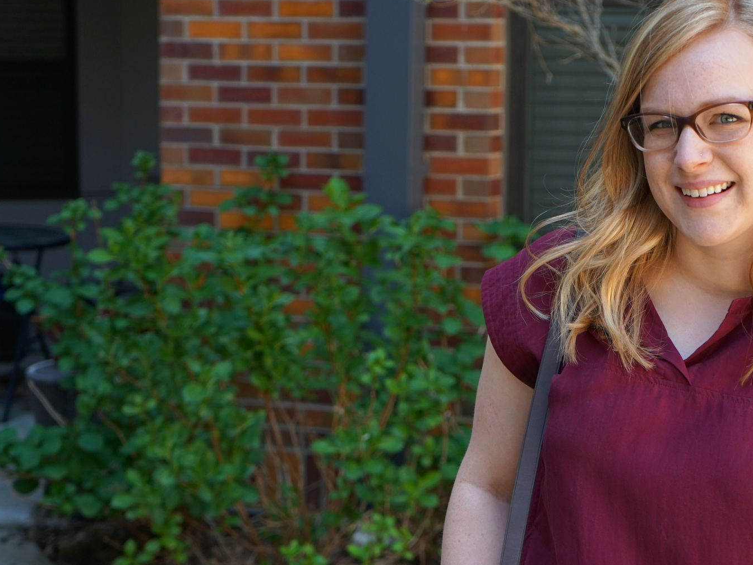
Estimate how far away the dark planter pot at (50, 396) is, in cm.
499.2
